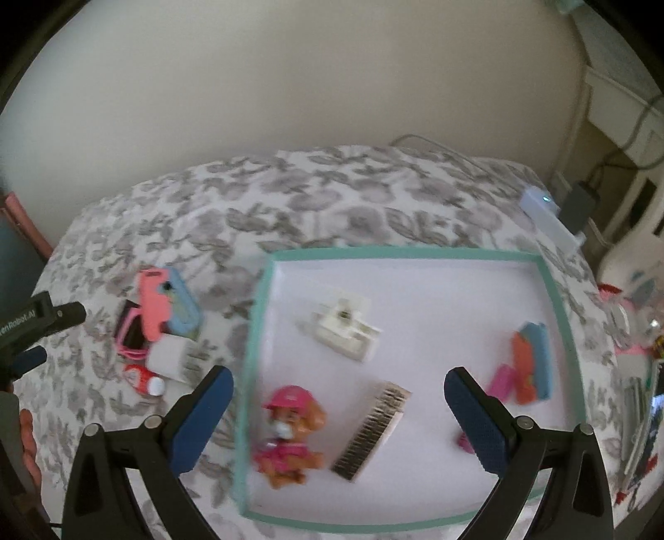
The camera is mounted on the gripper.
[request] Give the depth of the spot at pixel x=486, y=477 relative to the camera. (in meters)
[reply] Approximately 0.140 m.
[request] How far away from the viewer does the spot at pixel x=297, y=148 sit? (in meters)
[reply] Approximately 0.408 m.
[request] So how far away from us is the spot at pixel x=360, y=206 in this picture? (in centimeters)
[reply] Approximately 30.5 cm.
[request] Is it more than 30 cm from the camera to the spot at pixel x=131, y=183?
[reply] Yep.
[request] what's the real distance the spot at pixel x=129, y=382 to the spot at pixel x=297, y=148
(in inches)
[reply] Approximately 17.5 in.
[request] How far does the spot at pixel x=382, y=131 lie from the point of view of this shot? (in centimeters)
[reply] Approximately 39.8 cm.
